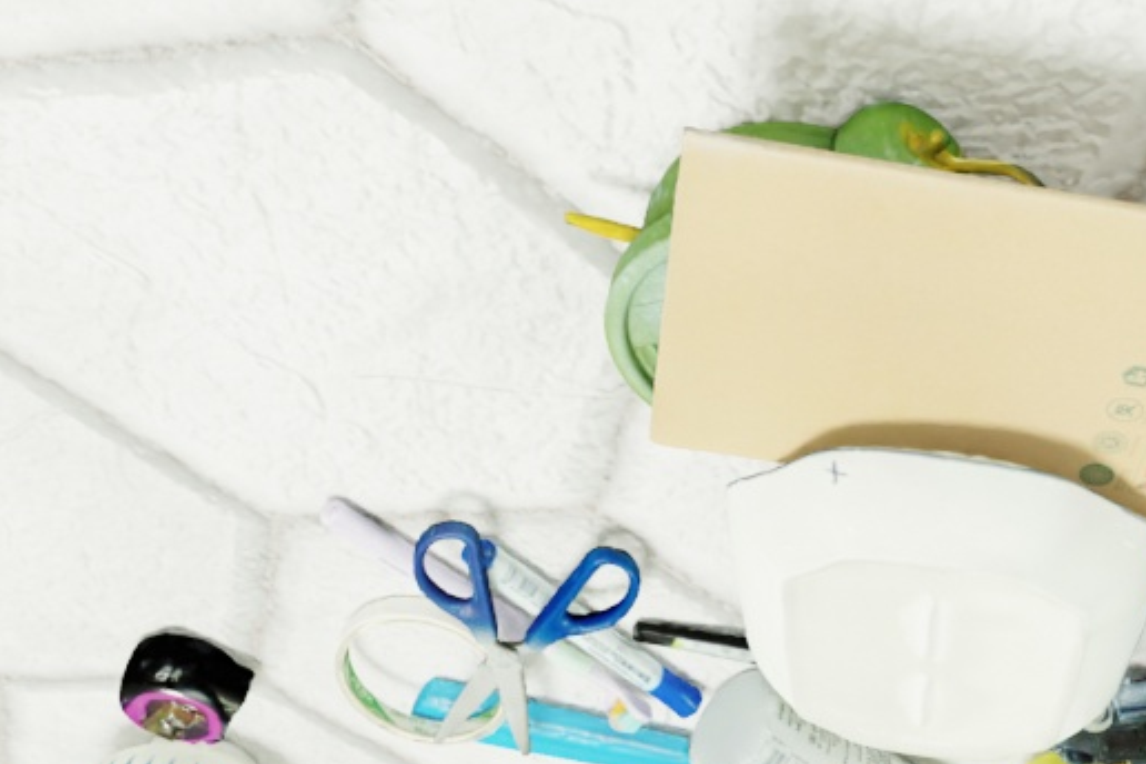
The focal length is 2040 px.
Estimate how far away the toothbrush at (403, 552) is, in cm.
92.0
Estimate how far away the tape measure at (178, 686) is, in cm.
99.4
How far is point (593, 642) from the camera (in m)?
0.913
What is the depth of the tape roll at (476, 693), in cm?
95.5
